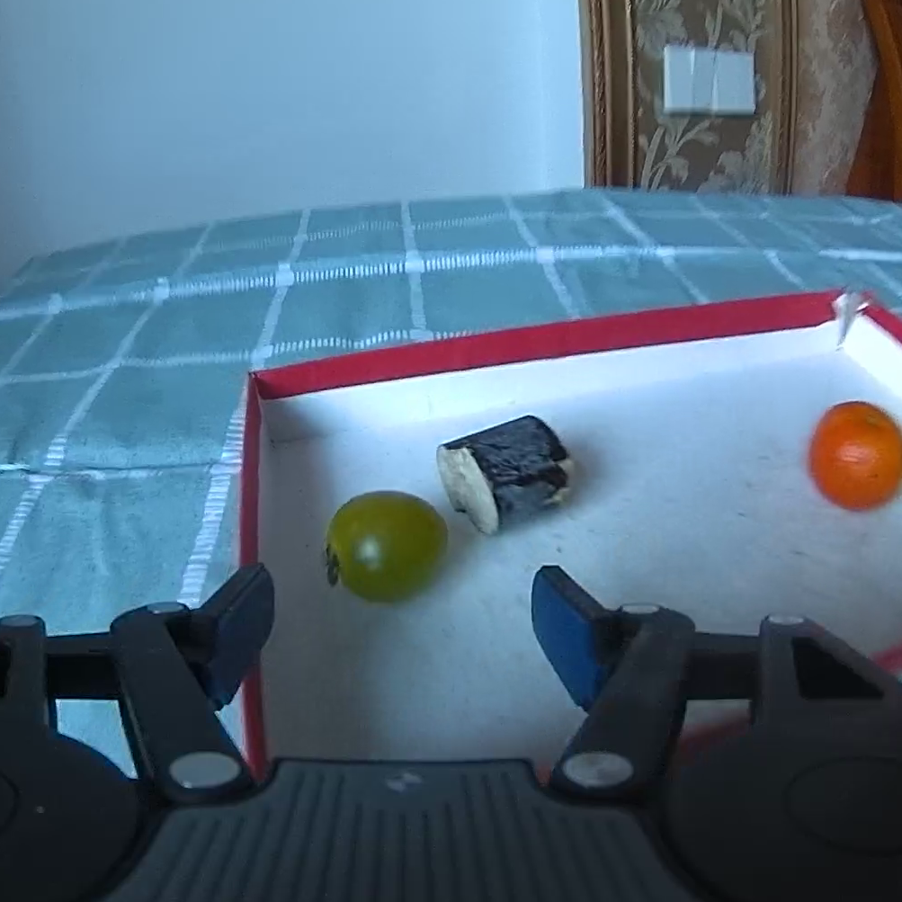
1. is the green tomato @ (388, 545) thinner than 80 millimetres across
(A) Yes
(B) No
A
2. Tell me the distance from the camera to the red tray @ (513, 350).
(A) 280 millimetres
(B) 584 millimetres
A
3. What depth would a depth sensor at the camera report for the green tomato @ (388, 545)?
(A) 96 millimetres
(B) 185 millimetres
B
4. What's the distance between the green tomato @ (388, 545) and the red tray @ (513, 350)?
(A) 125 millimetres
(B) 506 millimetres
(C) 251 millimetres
A
